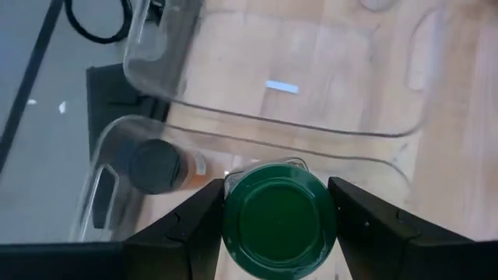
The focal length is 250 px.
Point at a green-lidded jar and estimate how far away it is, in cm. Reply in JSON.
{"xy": [281, 222], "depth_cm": 9.0}
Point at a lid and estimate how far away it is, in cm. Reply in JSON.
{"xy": [233, 232], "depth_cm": 9.2}
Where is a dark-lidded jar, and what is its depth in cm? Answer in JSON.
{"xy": [156, 165], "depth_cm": 19.7}
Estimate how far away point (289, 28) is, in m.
0.321
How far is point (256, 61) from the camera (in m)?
0.318
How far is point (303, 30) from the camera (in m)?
0.320
